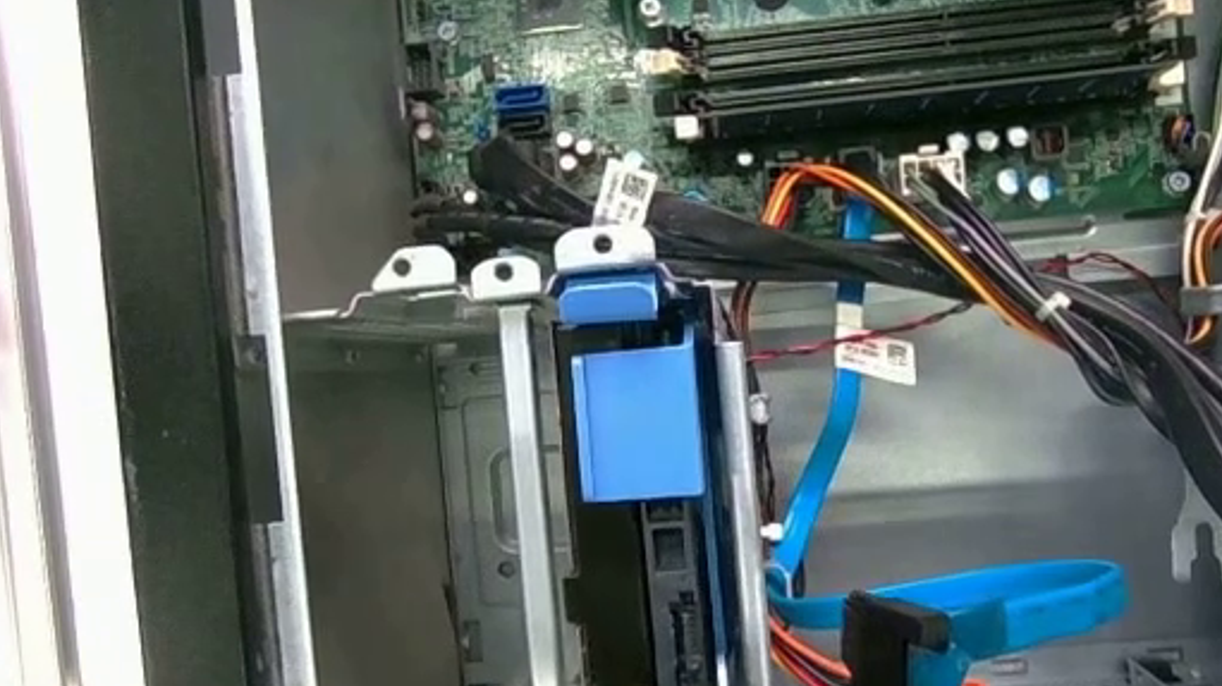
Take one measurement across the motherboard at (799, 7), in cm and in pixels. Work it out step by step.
Real size ~ 24.1 cm
Opposite edges: (402, 7), (1189, 7)
Apparent size = 1189 - 402 = 787 px
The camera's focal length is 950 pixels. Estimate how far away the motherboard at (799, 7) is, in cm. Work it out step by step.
Distance = focal length * real size / apparent size = 950 * 24.1 / 787 = 29.1 cm
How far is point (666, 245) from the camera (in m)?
0.241
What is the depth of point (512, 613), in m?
0.326
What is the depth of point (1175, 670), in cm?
30.6
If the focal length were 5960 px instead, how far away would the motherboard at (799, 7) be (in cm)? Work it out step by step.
Distance = focal length * real size / apparent size = 5960 * 24.1 / 787 = 182.5 cm
